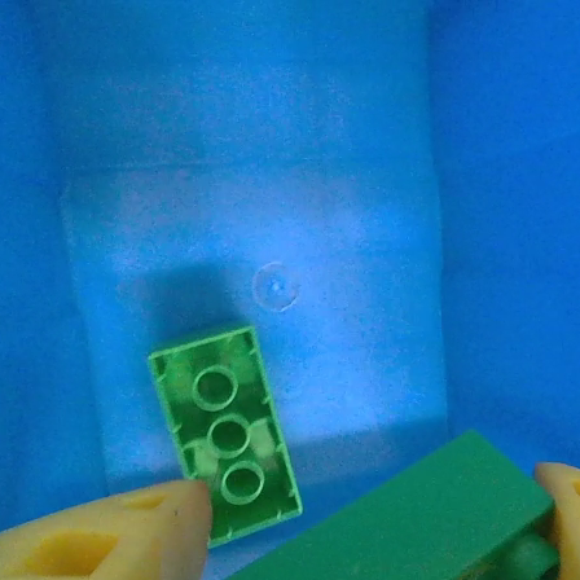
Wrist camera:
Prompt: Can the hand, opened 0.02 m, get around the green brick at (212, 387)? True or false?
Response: false

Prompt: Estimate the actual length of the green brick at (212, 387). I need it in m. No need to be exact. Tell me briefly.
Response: Estimated 0.06 m.

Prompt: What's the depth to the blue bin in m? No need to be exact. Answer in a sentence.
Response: The blue bin sits about 0.16 m away.

